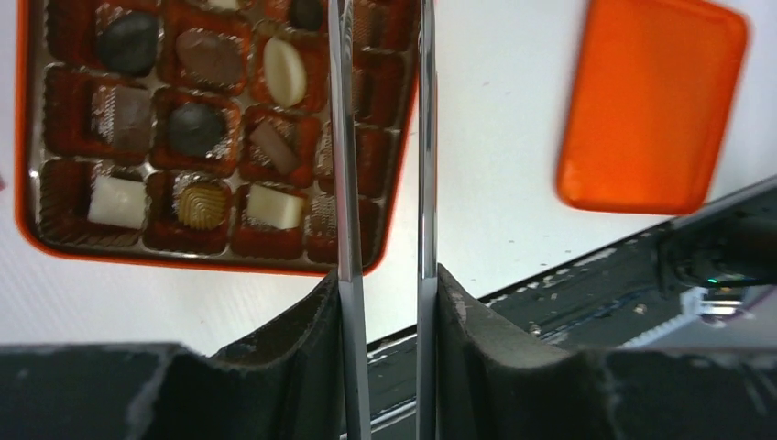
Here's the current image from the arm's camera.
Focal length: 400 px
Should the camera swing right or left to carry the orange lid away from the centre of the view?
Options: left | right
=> left
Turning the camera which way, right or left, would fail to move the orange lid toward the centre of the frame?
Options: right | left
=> left
